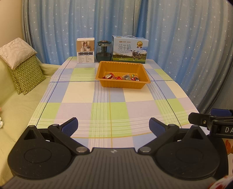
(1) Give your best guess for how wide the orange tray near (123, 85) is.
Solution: 0.274 m
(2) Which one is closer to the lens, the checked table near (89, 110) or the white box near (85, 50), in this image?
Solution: the checked table
